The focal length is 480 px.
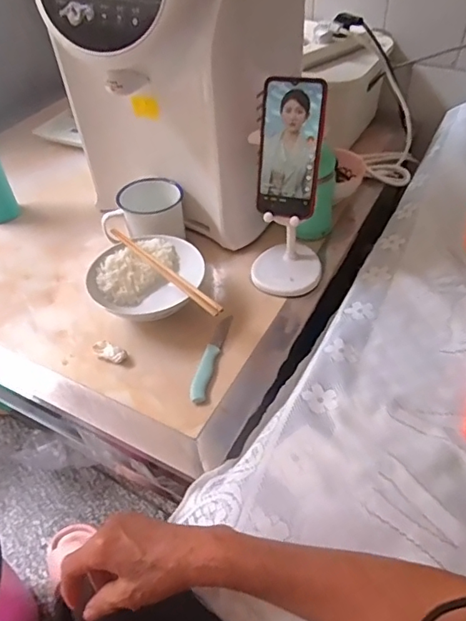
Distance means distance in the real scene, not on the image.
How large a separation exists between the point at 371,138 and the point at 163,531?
90.9 cm

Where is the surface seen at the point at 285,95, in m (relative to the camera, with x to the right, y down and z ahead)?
(0.063, -0.254, 0.574)

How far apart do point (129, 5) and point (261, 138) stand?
204mm

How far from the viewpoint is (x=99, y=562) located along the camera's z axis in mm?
385

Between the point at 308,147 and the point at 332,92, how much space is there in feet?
0.99

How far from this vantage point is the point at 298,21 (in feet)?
2.23

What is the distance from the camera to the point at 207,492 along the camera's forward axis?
47.9 centimetres

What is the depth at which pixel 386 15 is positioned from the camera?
91.4 centimetres

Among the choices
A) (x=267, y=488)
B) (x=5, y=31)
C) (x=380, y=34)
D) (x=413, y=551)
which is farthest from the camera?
(x=5, y=31)

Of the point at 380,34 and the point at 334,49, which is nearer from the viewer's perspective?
the point at 334,49

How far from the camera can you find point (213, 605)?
43.2 centimetres

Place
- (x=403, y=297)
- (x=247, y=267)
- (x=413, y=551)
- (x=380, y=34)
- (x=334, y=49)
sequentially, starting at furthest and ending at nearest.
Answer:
(x=380, y=34) → (x=334, y=49) → (x=247, y=267) → (x=403, y=297) → (x=413, y=551)

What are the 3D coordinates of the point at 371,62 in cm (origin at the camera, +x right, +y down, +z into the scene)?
(23.9, -42.6, 83.1)

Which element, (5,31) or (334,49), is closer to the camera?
(334,49)

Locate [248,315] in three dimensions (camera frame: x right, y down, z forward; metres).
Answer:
(0.021, 0.006, 0.658)

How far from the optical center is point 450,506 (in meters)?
0.44

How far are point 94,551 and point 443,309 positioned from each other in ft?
1.61

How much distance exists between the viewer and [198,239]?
2.550ft

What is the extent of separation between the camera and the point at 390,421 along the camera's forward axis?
50.7cm

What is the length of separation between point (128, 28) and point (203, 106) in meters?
0.12

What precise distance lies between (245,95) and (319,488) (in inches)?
20.34

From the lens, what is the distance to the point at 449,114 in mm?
900

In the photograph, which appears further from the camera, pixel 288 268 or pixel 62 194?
pixel 62 194
